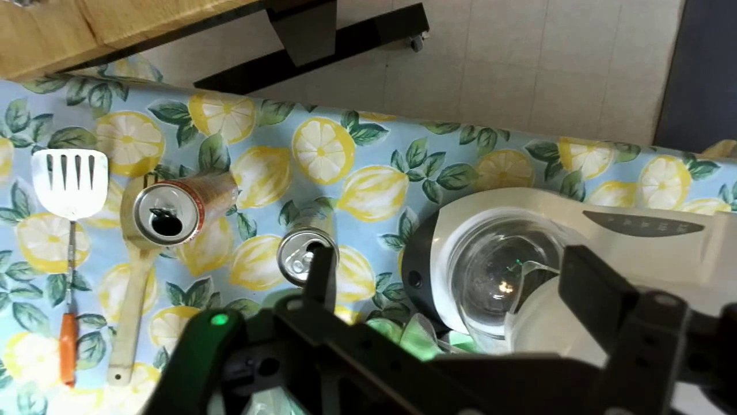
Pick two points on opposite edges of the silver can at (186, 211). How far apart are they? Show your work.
True span ~ 5.2 cm
Endpoints: (180, 179), (192, 239)
Apparent span = sqrt((192 - 180)**2 + (239 - 179)**2) = 61 px
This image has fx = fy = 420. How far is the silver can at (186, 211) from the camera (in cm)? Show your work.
Depth = focal length * true span / apparent span = 420 * 5.2 / 61 = 35.8 cm
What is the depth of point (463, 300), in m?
0.496
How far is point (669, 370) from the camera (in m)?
0.083
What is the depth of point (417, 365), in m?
0.085
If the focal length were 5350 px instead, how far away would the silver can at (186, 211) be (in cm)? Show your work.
Depth = focal length * true span / apparent span = 5350 * 5.2 / 61 = 456.1 cm
